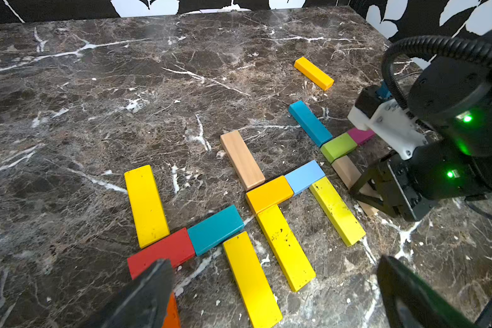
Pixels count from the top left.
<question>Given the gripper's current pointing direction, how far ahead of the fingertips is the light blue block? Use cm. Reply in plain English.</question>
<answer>Looking down the gripper's axis, the fingertips are behind the light blue block by 19.6cm.</answer>
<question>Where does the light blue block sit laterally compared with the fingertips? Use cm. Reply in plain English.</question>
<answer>Laterally, the light blue block lies away from the gripper tips by 4.7cm to the right.</answer>
